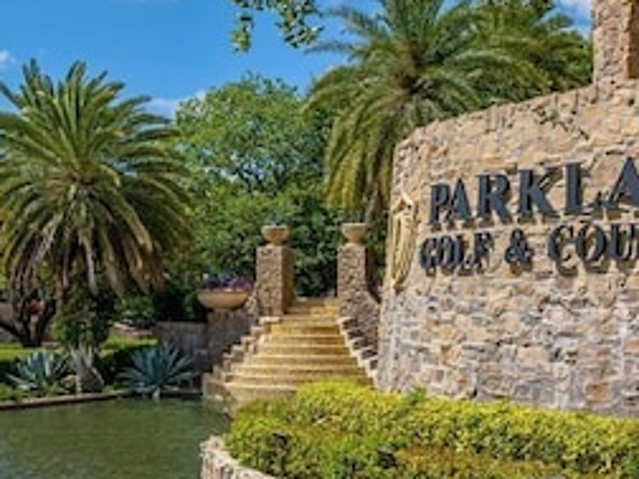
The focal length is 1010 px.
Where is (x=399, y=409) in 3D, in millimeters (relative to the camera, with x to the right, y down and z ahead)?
(784, 1684, 9947)

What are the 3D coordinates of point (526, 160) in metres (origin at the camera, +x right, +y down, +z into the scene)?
(2.05, -0.78, 10.29)

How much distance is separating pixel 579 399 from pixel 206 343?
21.3 meters

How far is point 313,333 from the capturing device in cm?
2487

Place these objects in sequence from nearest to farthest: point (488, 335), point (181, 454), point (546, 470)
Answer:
1. point (546, 470)
2. point (488, 335)
3. point (181, 454)

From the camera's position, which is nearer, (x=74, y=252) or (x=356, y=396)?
(x=356, y=396)

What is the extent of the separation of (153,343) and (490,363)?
23.6 meters

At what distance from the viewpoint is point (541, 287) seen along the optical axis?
10006 mm

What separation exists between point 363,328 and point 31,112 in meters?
12.0

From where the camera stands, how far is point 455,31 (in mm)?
25974

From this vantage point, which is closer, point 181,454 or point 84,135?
point 181,454

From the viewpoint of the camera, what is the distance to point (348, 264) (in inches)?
977

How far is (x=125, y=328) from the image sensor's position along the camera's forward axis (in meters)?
40.3

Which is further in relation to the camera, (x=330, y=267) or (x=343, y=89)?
(x=330, y=267)

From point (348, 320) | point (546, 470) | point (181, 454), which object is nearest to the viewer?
point (546, 470)

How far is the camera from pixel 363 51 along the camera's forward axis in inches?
1033

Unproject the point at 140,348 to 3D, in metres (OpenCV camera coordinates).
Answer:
(-5.37, 3.27, 29.78)

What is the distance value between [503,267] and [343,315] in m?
14.7

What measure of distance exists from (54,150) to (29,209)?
72.3 inches

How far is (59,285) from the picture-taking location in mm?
28879

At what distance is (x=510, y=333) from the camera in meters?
10.2

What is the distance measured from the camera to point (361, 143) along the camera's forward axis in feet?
84.1

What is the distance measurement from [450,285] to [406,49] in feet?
50.9
